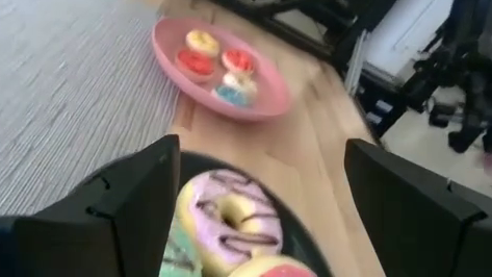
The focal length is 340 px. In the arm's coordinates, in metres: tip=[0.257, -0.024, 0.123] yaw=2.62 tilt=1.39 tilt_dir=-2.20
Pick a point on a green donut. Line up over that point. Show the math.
Green donut: pixel (186, 257)
Where the gripper would land: below the image
Offset right in the image ~ 0.009 m
Offset up in the image ~ 0.012 m
Image right, in the arm's axes = (cos(yaw), sin(yaw)) = (cos(2.62), sin(2.62)) = (-0.867, 0.498)
Image up, in the arm's axes = (-sin(yaw), cos(yaw)) = (-0.498, -0.867)
Move = offset right * image right + offset up * image up = 0.009 * (-0.867, 0.498) + 0.012 * (-0.498, -0.867) = (-0.014, -0.006) m
Target = tip + move = (0.257, -0.024) + (-0.014, -0.006) = (0.243, -0.030) m
Length of the move = sqrt((-0.014)**2 + (-0.006)**2) = 0.015 m
Already lined up (within 0.02 m)? 0.015 < 0.02, so yes
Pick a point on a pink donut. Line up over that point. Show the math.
Pink donut: pixel (226, 210)
Where the gripper would land: below the image
Offset right in the image ~ 0.032 m
Offset up in the image ~ 0.052 m
Image right, in the arm's axes = (cos(yaw), sin(yaw)) = (cos(2.62), sin(2.62)) = (-0.867, 0.498)
Image up, in the arm's axes = (-sin(yaw), cos(yaw)) = (-0.498, -0.867)
Move = offset right * image right + offset up * image up = 0.032 * (-0.867, 0.498) + 0.052 * (-0.498, -0.867) = (-0.054, -0.029) m
Target = tip + move = (0.257, -0.024) + (-0.054, -0.029) = (0.203, -0.053) m
Length of the move = sqrt((-0.054)**2 + (-0.029)**2) = 0.061 m
Already lined up (within 0.02 m)? 0.061 >= 0.02, so no
